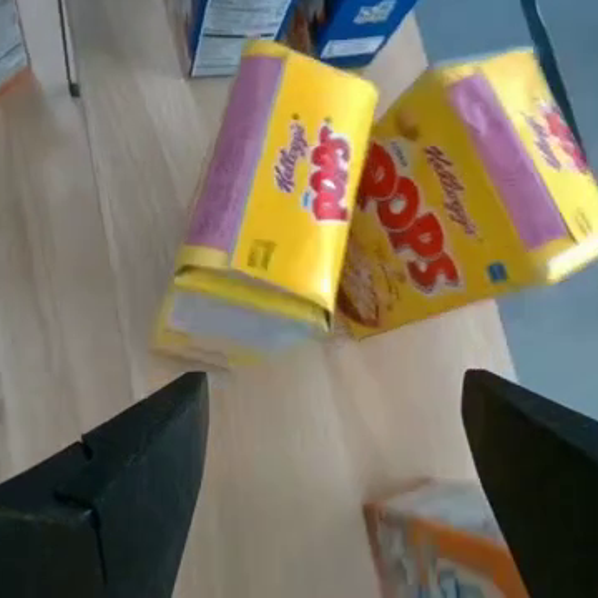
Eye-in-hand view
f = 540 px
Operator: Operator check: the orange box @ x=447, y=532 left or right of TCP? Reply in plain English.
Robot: Right, judging by the image.
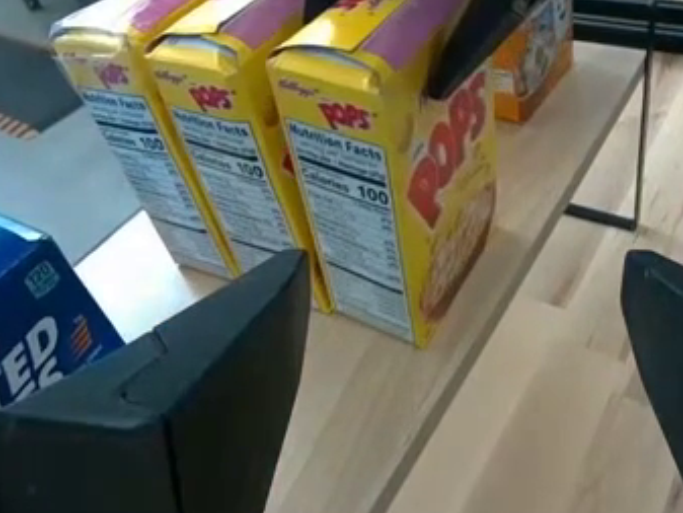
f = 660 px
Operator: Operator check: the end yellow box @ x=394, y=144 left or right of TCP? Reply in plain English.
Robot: Left, judging by the image.
